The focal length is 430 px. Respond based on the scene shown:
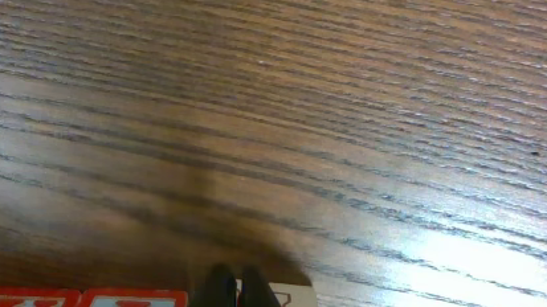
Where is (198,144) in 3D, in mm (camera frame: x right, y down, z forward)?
(-19, -2, 108)

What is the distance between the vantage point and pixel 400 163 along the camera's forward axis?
11.2 cm

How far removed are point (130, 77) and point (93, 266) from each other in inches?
2.22

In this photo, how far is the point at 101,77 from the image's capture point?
0.10 meters

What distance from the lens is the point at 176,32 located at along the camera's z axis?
0.10 metres

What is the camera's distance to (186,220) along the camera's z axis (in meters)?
0.12

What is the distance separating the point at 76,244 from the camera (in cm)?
11.7

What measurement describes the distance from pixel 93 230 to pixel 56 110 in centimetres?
3.5

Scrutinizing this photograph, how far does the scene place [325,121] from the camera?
107 millimetres

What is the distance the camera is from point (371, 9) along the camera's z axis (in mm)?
98

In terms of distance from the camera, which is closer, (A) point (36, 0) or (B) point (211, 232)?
(A) point (36, 0)

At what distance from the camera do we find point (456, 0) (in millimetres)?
99

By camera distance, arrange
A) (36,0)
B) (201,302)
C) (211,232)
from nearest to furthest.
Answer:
(201,302) < (36,0) < (211,232)

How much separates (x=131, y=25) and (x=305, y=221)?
0.218ft

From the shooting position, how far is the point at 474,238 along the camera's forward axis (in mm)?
120

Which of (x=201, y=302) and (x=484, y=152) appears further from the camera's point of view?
(x=484, y=152)

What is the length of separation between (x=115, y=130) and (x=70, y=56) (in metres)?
0.02

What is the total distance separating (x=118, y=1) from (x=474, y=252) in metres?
0.11

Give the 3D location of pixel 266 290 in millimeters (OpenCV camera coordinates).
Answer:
(-1, 25, 81)

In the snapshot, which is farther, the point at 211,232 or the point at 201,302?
the point at 211,232

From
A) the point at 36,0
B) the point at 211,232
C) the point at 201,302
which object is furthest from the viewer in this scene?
the point at 211,232

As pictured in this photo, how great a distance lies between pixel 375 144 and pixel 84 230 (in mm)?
81

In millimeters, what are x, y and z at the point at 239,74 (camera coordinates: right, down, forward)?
(-8, -19, 103)
